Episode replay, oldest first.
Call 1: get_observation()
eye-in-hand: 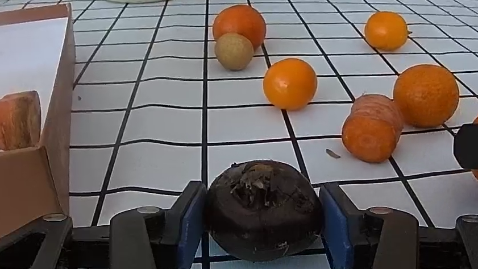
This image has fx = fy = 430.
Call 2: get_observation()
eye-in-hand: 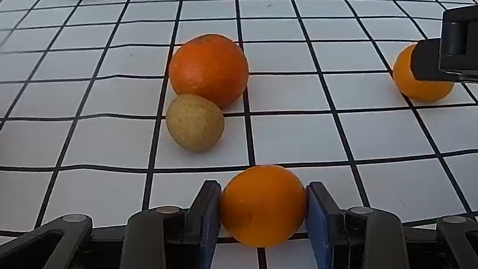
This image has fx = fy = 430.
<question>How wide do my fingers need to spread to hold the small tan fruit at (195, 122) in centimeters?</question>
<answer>Roughly 2.8 cm</answer>
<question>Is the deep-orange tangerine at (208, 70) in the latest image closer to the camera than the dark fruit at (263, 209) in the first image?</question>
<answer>Nope</answer>
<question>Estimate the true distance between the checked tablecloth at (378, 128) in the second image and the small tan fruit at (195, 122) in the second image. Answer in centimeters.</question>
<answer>Roughly 9.6 cm</answer>
